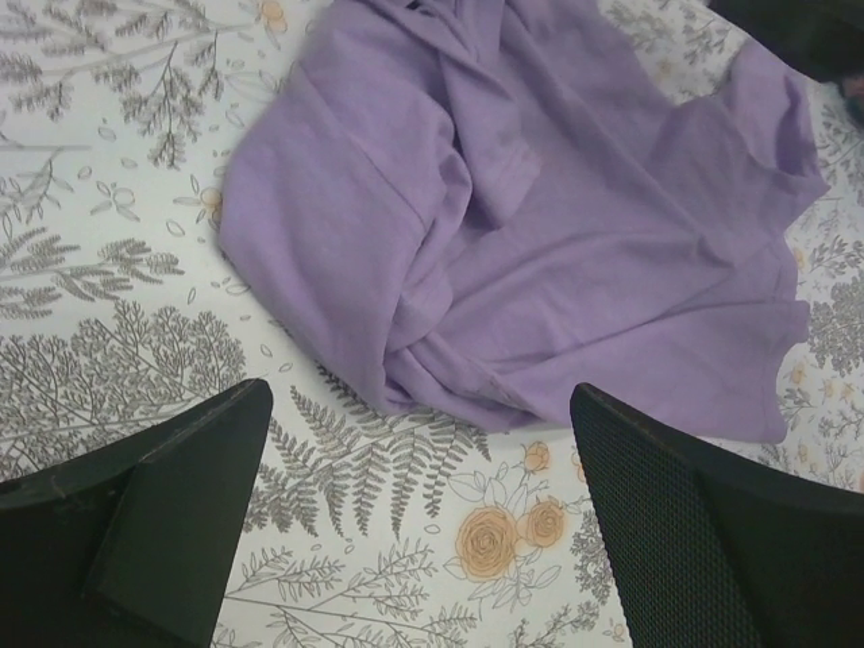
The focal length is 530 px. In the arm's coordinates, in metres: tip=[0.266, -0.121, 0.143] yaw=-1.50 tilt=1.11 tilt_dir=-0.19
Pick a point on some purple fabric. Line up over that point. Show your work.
Purple fabric: at (613, 208)
Spot straight below the gripper: (304, 403)
Offset right in the image ≈ 0.205 m
Offset up in the image ≈ 0.135 m
Image right, in the arm's axes = (cos(yaw), sin(yaw)) = (cos(-1.50), sin(-1.50)) = (0.071, -0.997)
Image up, in the arm's axes = (-sin(yaw), cos(yaw)) = (0.997, 0.071)
Move = offset right · image right + offset up · image up = 0.205 · (0.071, -0.997) + 0.135 · (0.997, 0.071) = (0.149, -0.195) m
New position = tip + move = (0.266, -0.121) + (0.149, -0.195) = (0.415, -0.316) m
Distance to move = √(0.149² + (-0.195)²) = 0.245 m
Already lined up (within 0.02 m)? 0.245 ≥ 0.02, so no
